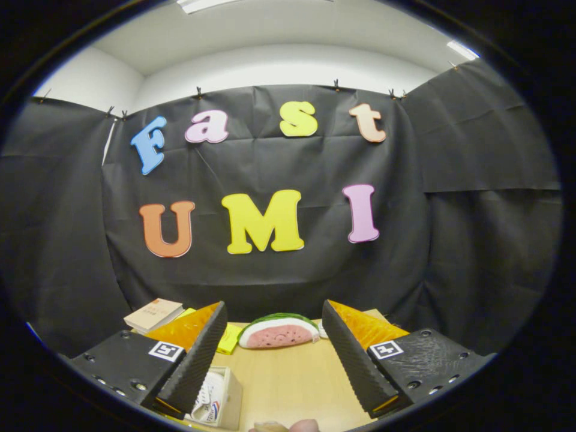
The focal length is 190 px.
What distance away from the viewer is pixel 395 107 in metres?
0.93

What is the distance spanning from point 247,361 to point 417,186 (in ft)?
4.10

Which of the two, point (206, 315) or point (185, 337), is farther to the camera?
point (206, 315)

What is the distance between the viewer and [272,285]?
83.4 cm

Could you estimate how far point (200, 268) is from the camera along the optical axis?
2.718ft

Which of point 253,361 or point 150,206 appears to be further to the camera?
point 150,206

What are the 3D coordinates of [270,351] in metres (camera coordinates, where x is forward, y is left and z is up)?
(0.536, 0.057, -0.569)

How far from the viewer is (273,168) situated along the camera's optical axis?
0.87m

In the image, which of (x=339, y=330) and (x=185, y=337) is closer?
(x=185, y=337)

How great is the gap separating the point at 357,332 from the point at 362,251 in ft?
2.83

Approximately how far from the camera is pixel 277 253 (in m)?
0.86

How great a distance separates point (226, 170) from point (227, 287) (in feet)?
2.08

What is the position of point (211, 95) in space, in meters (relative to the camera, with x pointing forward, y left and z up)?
(0.850, 0.436, 0.823)

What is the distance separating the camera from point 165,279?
803 mm

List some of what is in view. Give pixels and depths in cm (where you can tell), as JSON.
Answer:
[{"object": "tan book", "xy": [153, 314], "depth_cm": 55.9}, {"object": "light wooden tabletop", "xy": [291, 378]}, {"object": "small pale wooden storage box", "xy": [228, 398]}, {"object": "watermelon-slice toy", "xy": [278, 331], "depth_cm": 54.4}]

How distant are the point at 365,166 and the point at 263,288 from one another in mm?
848

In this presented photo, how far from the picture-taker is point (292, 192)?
0.88m

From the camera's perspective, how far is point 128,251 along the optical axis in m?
0.78
